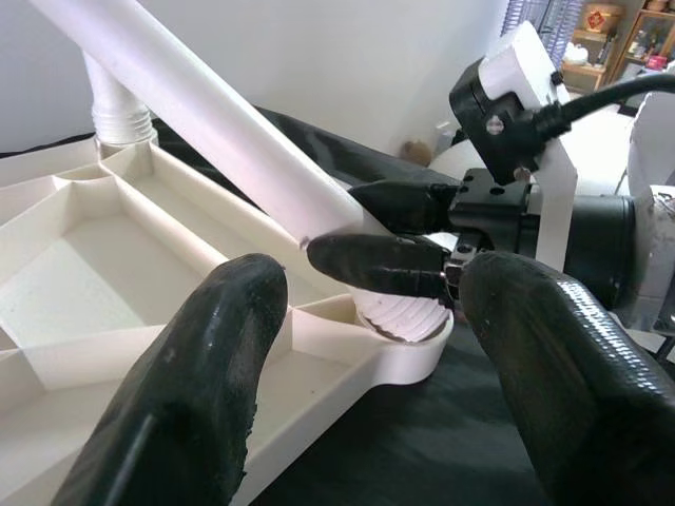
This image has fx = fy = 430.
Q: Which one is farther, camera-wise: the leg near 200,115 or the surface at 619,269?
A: The farther one is the leg near 200,115.
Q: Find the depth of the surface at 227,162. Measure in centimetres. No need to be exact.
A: About 21 centimetres.
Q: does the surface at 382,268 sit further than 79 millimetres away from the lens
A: Yes
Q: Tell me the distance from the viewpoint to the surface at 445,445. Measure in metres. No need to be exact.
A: 0.21 metres, roughly.
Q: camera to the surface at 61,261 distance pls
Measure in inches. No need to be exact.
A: Approximately 11 inches.
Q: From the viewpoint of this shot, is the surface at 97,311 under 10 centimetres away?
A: No
